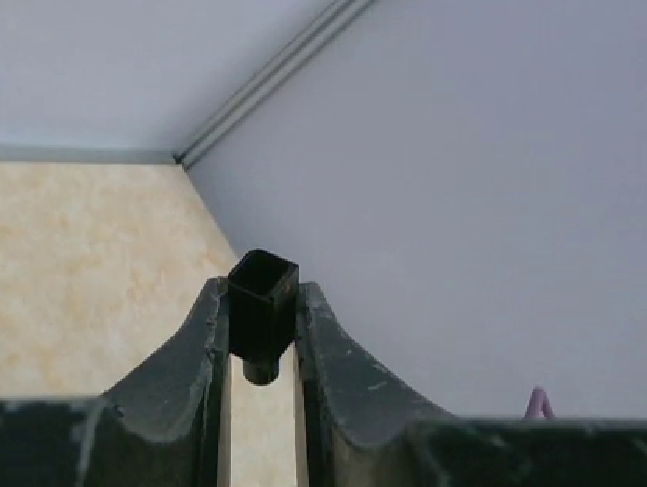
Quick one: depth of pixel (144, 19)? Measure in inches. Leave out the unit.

24.1

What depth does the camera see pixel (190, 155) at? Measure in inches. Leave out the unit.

36.5

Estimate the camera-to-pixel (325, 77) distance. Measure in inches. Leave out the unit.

33.6

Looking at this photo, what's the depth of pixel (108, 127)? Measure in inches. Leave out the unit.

29.7

